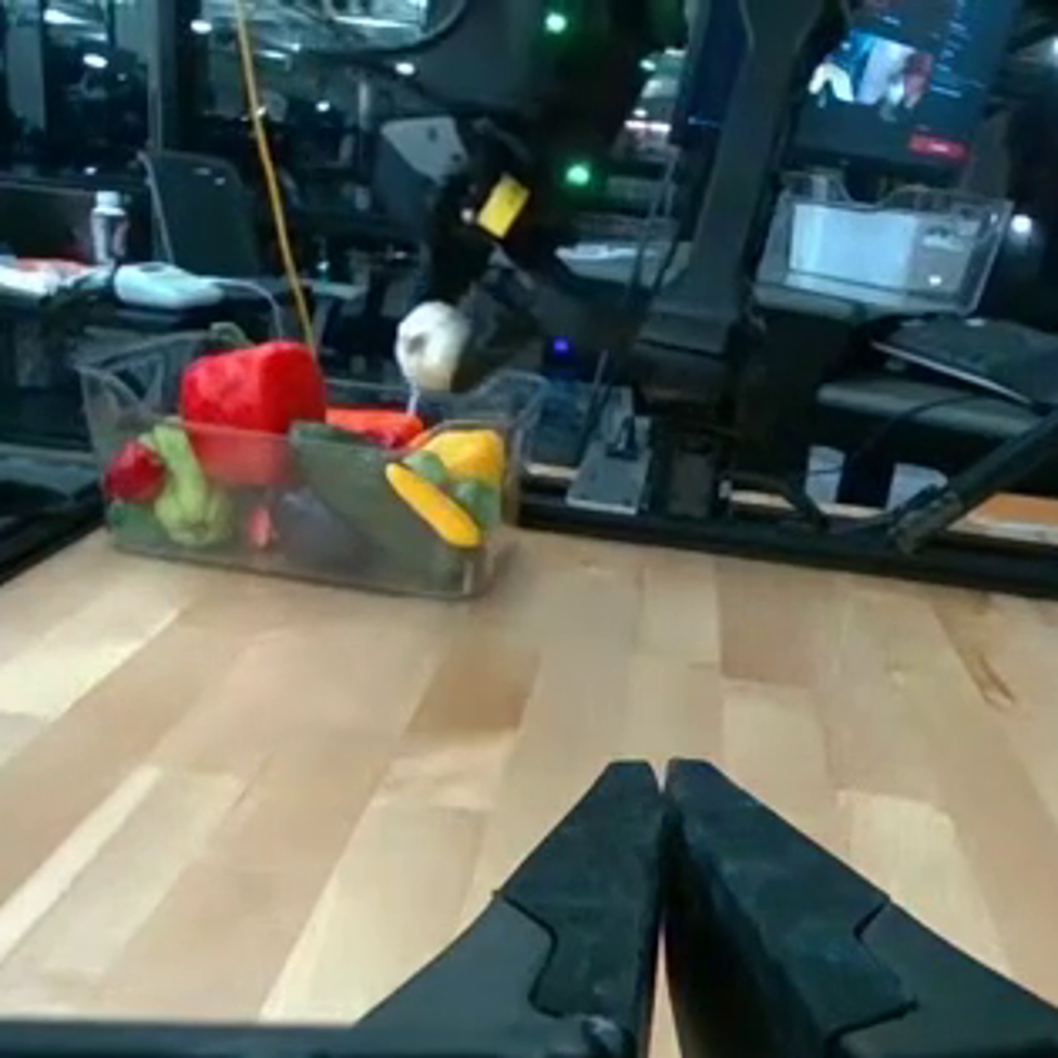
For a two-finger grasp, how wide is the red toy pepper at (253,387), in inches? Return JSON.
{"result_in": 3.1}
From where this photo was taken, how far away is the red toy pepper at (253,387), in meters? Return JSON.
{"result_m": 0.602}
